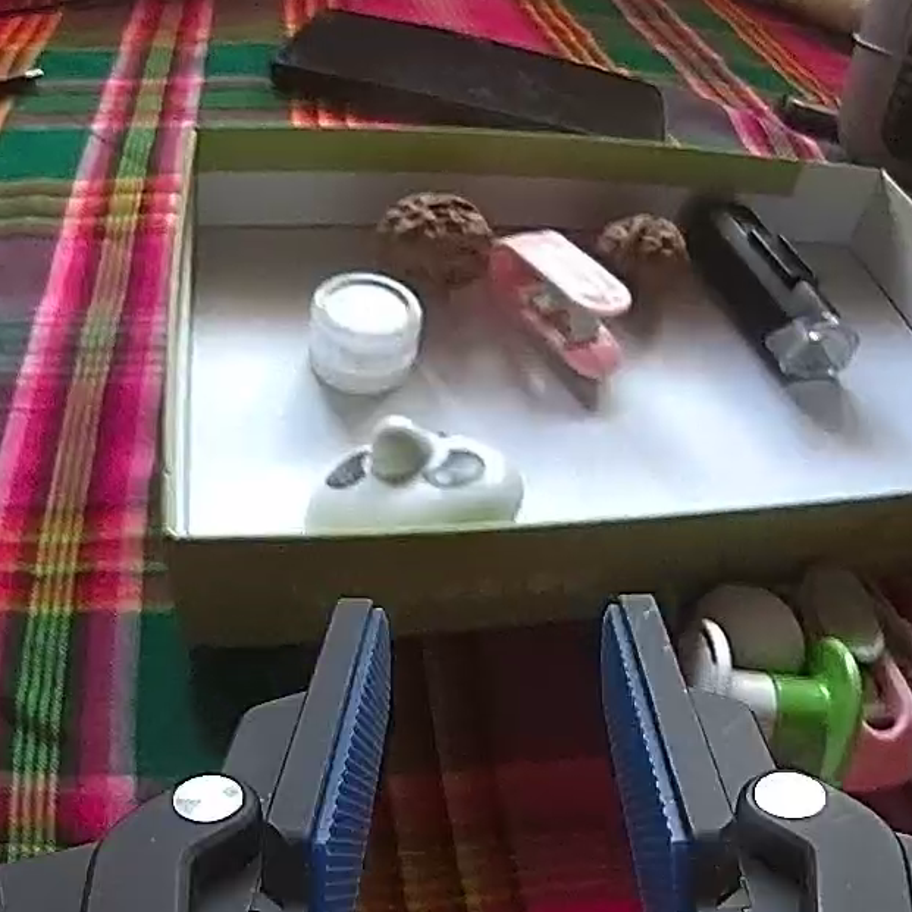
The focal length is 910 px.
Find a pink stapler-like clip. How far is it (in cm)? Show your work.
Pixel: (560, 292)
Edge pixels: (498, 240), (621, 349)
Size in the image = sqrt((621 - 498)**2 + (349 - 240)**2) = 164 px
Actual size ~ 4.5 cm
Distance from the camera = focal length * actual size / size in the image = 910 * 4.5 / 164 = 25.0 cm
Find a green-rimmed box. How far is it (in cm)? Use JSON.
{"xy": [690, 472], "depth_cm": 22.5}
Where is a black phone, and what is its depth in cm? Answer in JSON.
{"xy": [381, 68], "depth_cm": 34.1}
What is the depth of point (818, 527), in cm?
18.0
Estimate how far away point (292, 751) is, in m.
0.087
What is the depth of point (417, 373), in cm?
23.3
